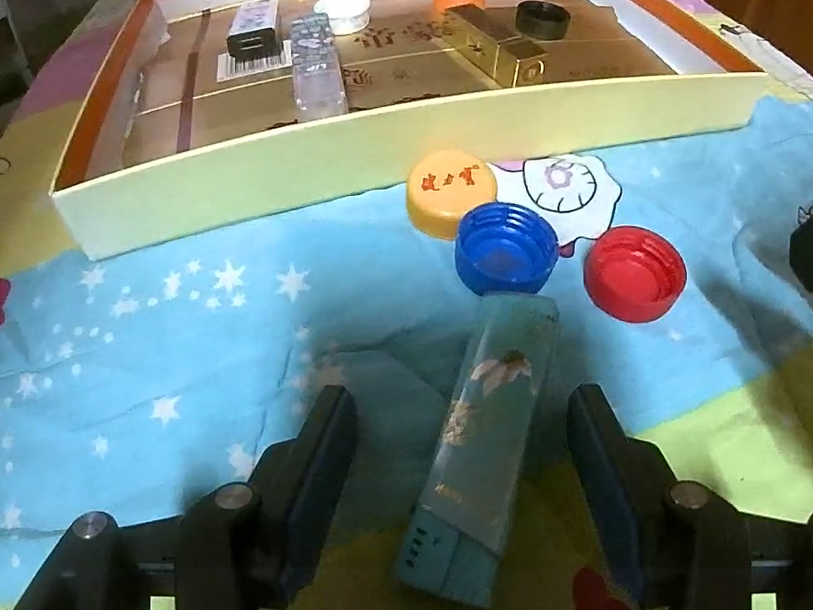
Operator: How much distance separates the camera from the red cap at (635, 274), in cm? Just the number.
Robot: 15.0
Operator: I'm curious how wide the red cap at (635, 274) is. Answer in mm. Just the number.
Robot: 30
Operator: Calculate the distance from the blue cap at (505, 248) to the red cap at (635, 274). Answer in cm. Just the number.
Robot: 4.1
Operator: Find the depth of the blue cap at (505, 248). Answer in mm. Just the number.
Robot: 155
